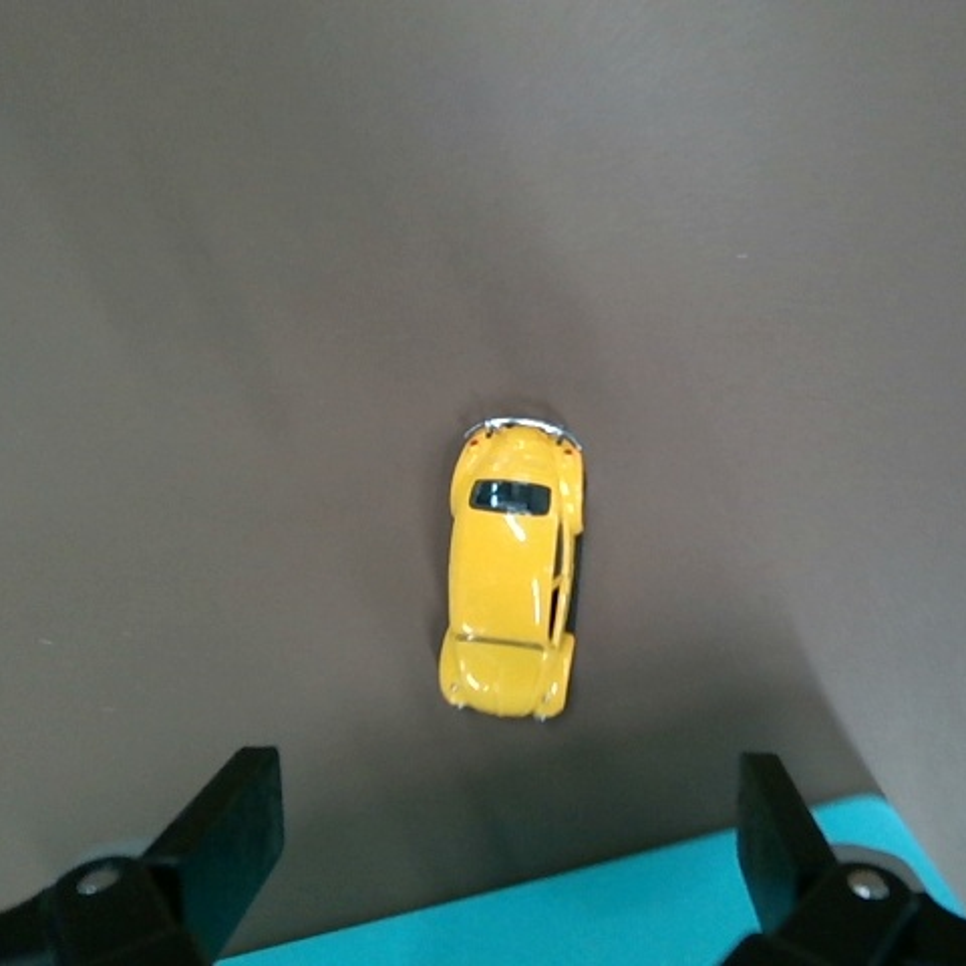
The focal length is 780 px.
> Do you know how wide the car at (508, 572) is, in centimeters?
4.2 cm.
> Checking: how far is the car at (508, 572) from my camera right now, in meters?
0.255 m.
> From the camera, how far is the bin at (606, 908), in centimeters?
28.7 cm.
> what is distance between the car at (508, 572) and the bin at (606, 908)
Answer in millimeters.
137 mm.
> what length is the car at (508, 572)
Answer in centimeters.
10.3 cm.
